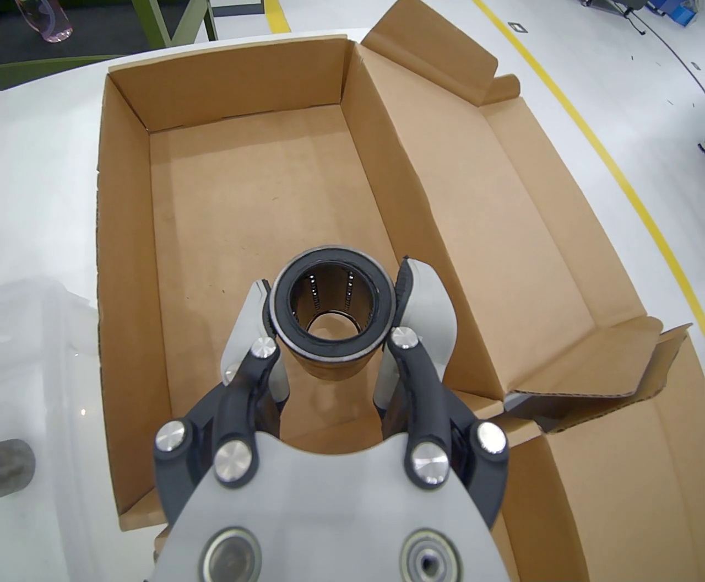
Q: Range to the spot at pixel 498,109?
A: 33.5 centimetres from the camera.
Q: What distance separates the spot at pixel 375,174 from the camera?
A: 24.4 centimetres from the camera.
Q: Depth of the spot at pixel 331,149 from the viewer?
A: I'd estimate 26.9 centimetres.
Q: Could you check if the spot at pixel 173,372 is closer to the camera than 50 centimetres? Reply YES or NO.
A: YES
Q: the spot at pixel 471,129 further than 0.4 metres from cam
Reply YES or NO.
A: NO
